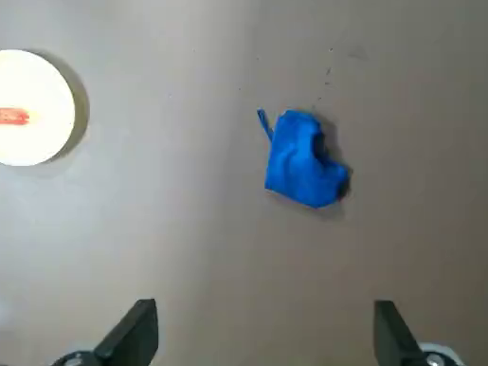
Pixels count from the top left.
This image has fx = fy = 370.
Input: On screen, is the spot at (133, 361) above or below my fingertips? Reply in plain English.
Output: In the camera image, the spot at (133, 361) is below the fingertips.
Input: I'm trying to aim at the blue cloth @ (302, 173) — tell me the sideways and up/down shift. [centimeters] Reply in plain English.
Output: The sideways and vertical offset from the gripper's axis to the blue cloth @ (302, 173) is 3.0cm to the right and 0.7cm up.
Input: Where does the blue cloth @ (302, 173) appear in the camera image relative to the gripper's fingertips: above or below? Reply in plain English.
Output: The blue cloth @ (302, 173) appears above the gripper's fingertips in the camera image.
